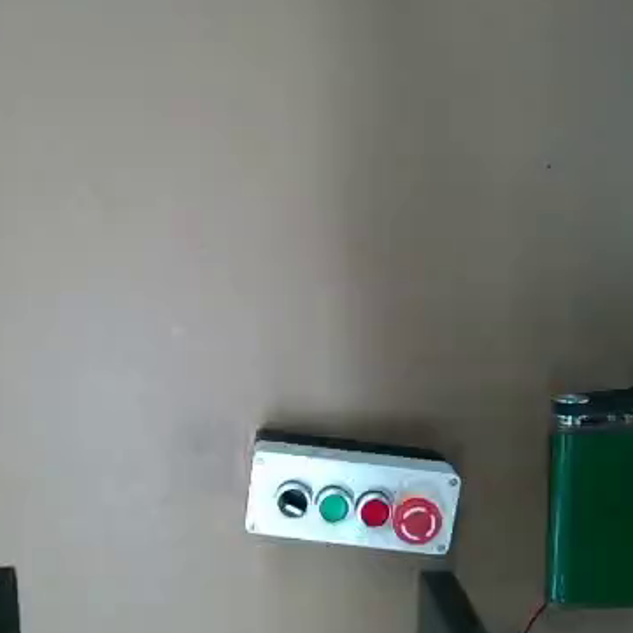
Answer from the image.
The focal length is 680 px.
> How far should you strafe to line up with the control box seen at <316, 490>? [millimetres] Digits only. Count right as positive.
48
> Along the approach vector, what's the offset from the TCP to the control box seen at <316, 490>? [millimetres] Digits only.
390
